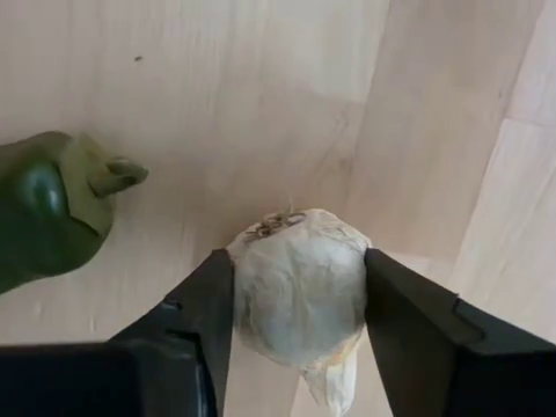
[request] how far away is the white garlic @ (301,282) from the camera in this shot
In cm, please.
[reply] 9.3 cm
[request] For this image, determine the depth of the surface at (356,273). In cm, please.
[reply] 9.5 cm
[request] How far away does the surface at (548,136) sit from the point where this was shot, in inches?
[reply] 4.9 in
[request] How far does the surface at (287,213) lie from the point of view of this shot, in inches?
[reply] 4.5 in
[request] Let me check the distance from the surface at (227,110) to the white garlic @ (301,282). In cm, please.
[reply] 5.3 cm
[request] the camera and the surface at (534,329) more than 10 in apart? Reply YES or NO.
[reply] NO
